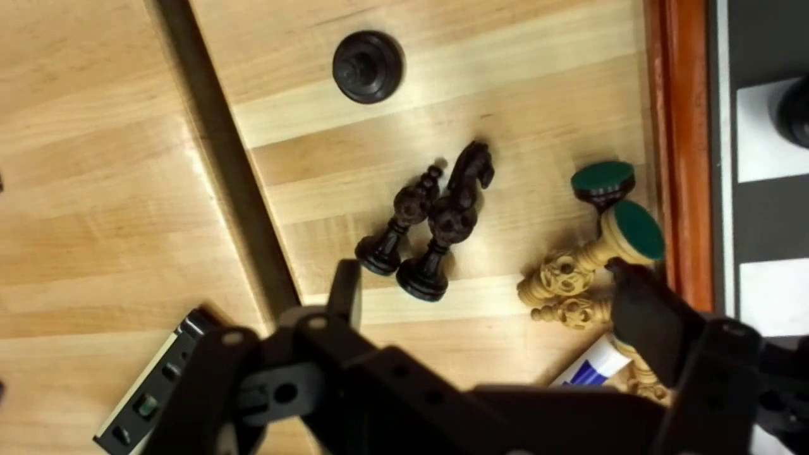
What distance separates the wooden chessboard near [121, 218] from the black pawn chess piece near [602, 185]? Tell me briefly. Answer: About 324 millimetres.
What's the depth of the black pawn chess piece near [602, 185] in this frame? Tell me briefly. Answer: Approximately 212 millimetres.
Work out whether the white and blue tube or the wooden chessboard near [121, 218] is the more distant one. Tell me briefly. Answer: The wooden chessboard sits farther back.
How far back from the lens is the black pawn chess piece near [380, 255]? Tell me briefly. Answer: Looks like 265 millimetres.
